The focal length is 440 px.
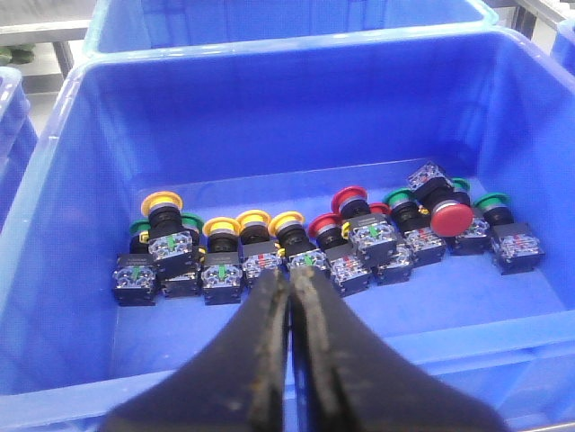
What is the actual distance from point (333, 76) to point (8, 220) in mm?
310

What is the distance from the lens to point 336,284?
39.9 centimetres

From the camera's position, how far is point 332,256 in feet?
1.34

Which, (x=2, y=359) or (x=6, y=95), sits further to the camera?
(x=6, y=95)

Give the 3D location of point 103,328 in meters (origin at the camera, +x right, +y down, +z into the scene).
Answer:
(-0.150, 0.108, 0.362)

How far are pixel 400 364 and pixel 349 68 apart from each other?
0.41 meters

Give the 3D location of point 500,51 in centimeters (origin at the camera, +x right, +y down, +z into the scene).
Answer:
(20.9, -14.2, 43.8)

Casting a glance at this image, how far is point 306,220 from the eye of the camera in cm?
47.6

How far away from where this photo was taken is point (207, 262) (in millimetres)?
401

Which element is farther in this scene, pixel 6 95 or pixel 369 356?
pixel 6 95

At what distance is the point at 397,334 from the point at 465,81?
274 millimetres

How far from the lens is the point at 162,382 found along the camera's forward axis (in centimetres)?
6.3

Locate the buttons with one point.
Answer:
[278,236]

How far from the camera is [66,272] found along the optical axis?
1.003ft

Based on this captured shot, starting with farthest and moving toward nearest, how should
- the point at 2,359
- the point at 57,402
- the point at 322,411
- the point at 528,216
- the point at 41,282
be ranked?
the point at 528,216, the point at 41,282, the point at 2,359, the point at 57,402, the point at 322,411

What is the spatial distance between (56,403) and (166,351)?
18.8cm

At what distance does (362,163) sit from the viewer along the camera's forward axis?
1.751 feet

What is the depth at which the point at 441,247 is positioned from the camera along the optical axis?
1.376 feet
